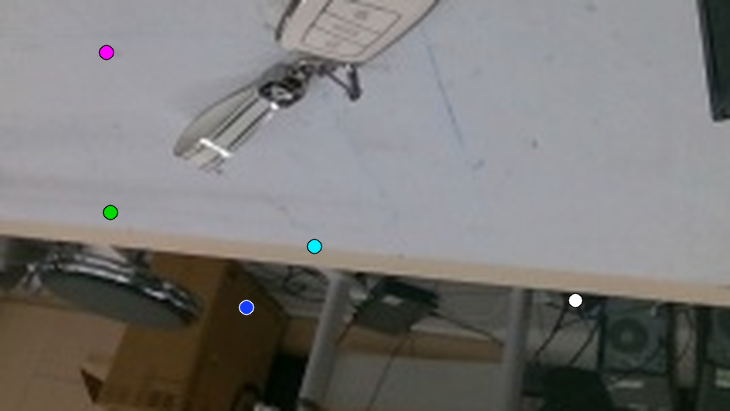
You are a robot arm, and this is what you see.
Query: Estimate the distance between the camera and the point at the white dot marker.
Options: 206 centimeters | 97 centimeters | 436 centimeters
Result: 206 centimeters
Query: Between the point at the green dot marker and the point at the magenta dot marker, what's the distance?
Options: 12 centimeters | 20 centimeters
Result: 20 centimeters
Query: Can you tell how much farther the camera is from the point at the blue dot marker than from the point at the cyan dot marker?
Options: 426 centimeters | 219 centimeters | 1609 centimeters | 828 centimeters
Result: 219 centimeters
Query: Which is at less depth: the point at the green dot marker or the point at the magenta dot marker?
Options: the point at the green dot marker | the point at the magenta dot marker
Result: the point at the magenta dot marker
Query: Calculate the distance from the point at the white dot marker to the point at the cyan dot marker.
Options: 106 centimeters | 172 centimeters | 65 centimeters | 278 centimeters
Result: 172 centimeters
